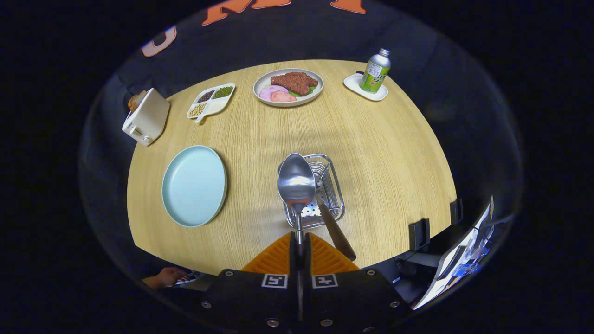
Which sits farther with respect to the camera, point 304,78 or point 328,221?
point 304,78

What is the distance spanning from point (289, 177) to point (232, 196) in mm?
197

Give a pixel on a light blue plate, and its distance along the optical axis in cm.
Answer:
[194,185], 29.7 cm

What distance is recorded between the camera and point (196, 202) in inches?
11.19

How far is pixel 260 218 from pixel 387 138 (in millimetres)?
357

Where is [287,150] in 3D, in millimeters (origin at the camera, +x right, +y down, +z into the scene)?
(-29, -54, 322)

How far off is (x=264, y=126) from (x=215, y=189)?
205mm

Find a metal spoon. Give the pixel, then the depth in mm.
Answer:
(296, 182), 155 mm

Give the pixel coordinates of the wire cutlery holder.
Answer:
(330, 195)

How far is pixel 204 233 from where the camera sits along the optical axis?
0.885ft

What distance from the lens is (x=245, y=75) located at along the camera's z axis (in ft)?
1.47

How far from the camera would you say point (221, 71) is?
1.631ft

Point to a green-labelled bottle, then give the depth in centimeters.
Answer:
(376, 70), 28.1 centimeters

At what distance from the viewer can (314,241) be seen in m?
0.12

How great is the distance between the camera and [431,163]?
29.8 centimetres

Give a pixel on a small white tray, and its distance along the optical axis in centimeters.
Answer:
[375, 97], 36.7 centimeters

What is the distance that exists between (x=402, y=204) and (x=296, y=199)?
260 mm

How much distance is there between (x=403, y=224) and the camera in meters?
0.26

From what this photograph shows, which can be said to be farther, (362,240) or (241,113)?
(241,113)

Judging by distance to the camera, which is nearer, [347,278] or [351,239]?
[347,278]

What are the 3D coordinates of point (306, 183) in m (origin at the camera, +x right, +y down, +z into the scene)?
(0.006, 0.012, 0.155)

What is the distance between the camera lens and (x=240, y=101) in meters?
0.39

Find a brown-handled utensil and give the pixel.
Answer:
(335, 232)
